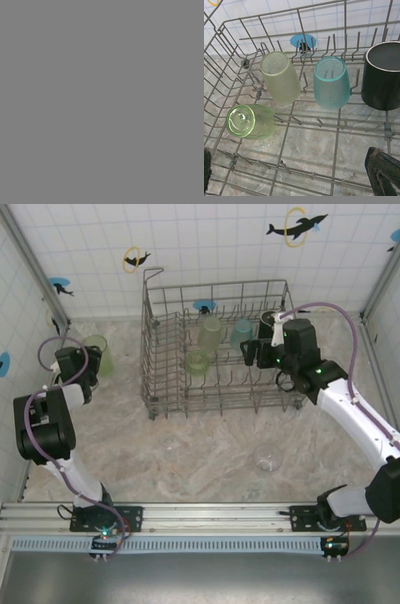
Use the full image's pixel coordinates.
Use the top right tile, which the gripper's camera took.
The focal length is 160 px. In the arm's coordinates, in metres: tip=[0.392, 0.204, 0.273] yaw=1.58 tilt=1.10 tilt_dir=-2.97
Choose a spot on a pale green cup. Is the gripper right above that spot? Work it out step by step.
Pale green cup: at (280, 78)
Spot straight below the gripper: (329, 193)
Error right in the image ~ -0.050 m
Error up in the image ~ 0.181 m
Image right, in the arm's axes = (cos(yaw), sin(yaw)) = (cos(1.58), sin(1.58)) = (-0.009, 1.000)
Image up, in the arm's axes = (-sin(yaw), cos(yaw)) = (-1.000, -0.009)
Move = error right * image right + error up * image up = -0.050 * (-0.009, 1.000) + 0.181 * (-1.000, -0.009) = (-0.181, -0.052) m
New position = tip + move = (0.392, 0.204) + (-0.181, -0.052) = (0.211, 0.152) m
Length of the move = sqrt((-0.181)**2 + (-0.052)**2) = 0.188 m
Lined up (within 0.02 m)? 0.188 >= 0.02, so no
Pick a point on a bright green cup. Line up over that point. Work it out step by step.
Bright green cup: at (250, 120)
Spot straight below the gripper: (329, 193)
Error right in the image ~ -0.119 m
Error up in the image ~ 0.114 m
Image right, in the arm's axes = (cos(yaw), sin(yaw)) = (cos(1.58), sin(1.58)) = (-0.009, 1.000)
Image up, in the arm's axes = (-sin(yaw), cos(yaw)) = (-1.000, -0.009)
Move = error right * image right + error up * image up = -0.119 * (-0.009, 1.000) + 0.114 * (-1.000, -0.009) = (-0.113, -0.120) m
New position = tip + move = (0.392, 0.204) + (-0.113, -0.120) = (0.279, 0.084) m
Length of the move = sqrt((-0.113)**2 + (-0.120)**2) = 0.165 m
Lined up before the move (within 0.02 m)? 0.165 >= 0.02, so no
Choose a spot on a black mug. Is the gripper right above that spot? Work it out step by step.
Black mug: at (389, 75)
Spot straight below the gripper: (329, 193)
Error right in the image ~ 0.125 m
Error up in the image ~ 0.146 m
Image right, in the arm's axes = (cos(yaw), sin(yaw)) = (cos(1.58), sin(1.58)) = (-0.009, 1.000)
Image up, in the arm's axes = (-sin(yaw), cos(yaw)) = (-1.000, -0.009)
Move = error right * image right + error up * image up = 0.125 * (-0.009, 1.000) + 0.146 * (-1.000, -0.009) = (-0.147, 0.124) m
New position = tip + move = (0.392, 0.204) + (-0.147, 0.124) = (0.245, 0.328) m
Length of the move = sqrt((-0.147)**2 + 0.124**2) = 0.192 m
Lined up (within 0.02 m)? 0.192 >= 0.02, so no
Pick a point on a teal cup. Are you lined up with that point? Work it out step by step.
Teal cup: at (331, 84)
Spot straight below the gripper: (329, 193)
Error right in the image ~ 0.038 m
Error up in the image ~ 0.156 m
Image right, in the arm's axes = (cos(yaw), sin(yaw)) = (cos(1.58), sin(1.58)) = (-0.009, 1.000)
Image up, in the arm's axes = (-sin(yaw), cos(yaw)) = (-1.000, -0.009)
Move = error right * image right + error up * image up = 0.038 * (-0.009, 1.000) + 0.156 * (-1.000, -0.009) = (-0.156, 0.037) m
New position = tip + move = (0.392, 0.204) + (-0.156, 0.037) = (0.236, 0.241) m
Length of the move = sqrt((-0.156)**2 + 0.037**2) = 0.160 m
Lined up (within 0.02 m)? 0.160 >= 0.02, so no
